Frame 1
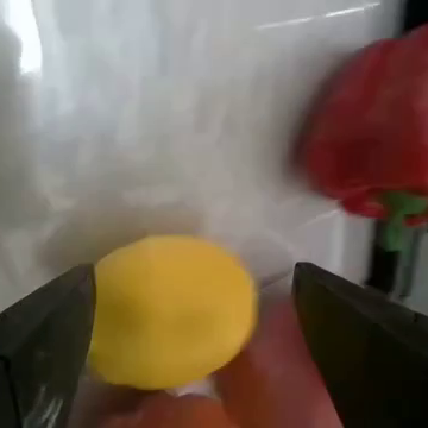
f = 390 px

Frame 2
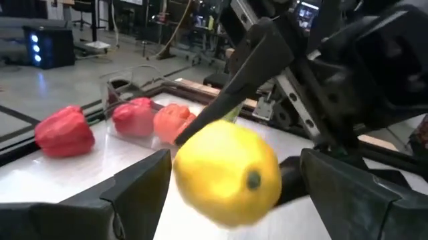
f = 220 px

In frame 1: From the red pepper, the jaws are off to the left as seen in the photo.
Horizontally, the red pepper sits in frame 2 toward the left.
